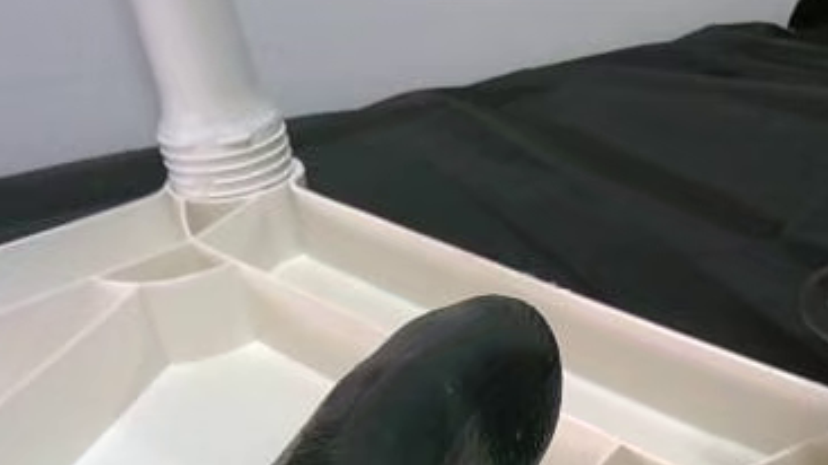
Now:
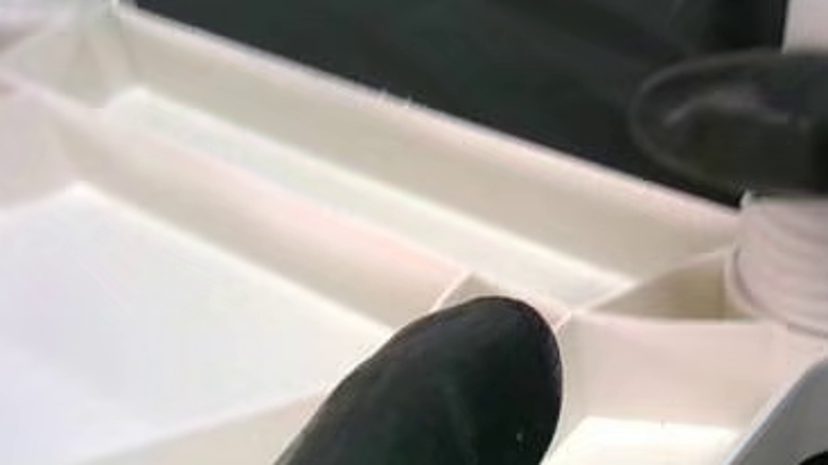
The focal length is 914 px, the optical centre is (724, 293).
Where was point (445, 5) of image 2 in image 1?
[566, 187]
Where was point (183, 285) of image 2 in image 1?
hidden
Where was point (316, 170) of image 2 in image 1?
hidden
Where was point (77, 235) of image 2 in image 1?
[254, 389]
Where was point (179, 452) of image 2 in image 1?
out of view
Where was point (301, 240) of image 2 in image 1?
hidden
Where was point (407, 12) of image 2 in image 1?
[532, 192]
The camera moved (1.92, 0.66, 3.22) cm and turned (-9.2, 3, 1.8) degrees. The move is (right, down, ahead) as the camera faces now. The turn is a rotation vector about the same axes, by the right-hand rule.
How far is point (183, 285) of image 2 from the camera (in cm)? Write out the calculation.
Match in image 1: hidden, so can't triangulate
Depth by eye ≈ 26.2 cm
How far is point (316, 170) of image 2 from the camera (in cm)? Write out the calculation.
Match in image 1: hidden, so can't triangulate
Depth by eye ≈ 30.2 cm
